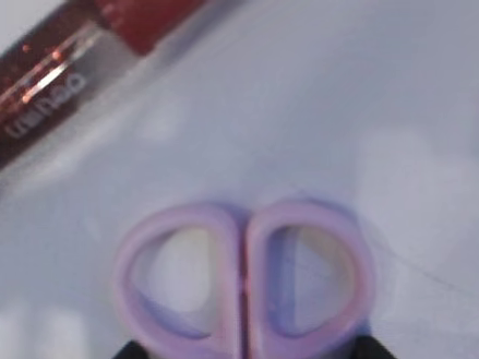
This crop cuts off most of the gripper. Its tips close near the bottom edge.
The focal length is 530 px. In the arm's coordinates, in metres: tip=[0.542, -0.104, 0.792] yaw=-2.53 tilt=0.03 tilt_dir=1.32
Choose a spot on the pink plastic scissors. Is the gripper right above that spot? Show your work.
Pink plastic scissors: pixel (246, 316)
Where the gripper would land: (248, 353)
Offset right in the image ≈ 0.000 m
Offset up in the image ≈ 0.012 m
Image right, in the arm's axes = (cos(yaw), sin(yaw)) = (cos(-2.53), sin(-2.53)) = (-0.819, -0.574)
Image up, in the arm's axes = (-sin(yaw), cos(yaw)) = (0.574, -0.819)
Move = offset right · image right + offset up · image up = 0.000 · (-0.819, -0.574) + 0.012 · (0.574, -0.819) = (0.007, -0.010) m
Goal = tip + move = (0.542, -0.104) + (0.007, -0.010) = (0.549, -0.114) m
Length of the move = √(0.007² + (-0.010)²) = 0.012 m
Lined up (within 0.02 m)? 0.012 < 0.02, so yes
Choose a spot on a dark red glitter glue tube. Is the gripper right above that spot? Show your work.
Dark red glitter glue tube: pixel (23, 104)
Where the gripper would land: (248, 353)
Offset right in the image ≈ -0.037 m
Offset up in the image ≈ 0.057 m
Image right, in the arm's axes = (cos(yaw), sin(yaw)) = (cos(-2.53), sin(-2.53)) = (-0.819, -0.574)
Image up, in the arm's axes = (-sin(yaw), cos(yaw)) = (0.574, -0.819)
Move = offset right · image right + offset up · image up = -0.037 · (-0.819, -0.574) + 0.057 · (0.574, -0.819) = (0.063, -0.025) m
Goal = tip + move = (0.542, -0.104) + (0.063, -0.025) = (0.605, -0.129) m
Length of the move = √(0.063² + (-0.025)²) = 0.068 m
Lined up (within 0.02 m)? 0.068 ≥ 0.02, so no
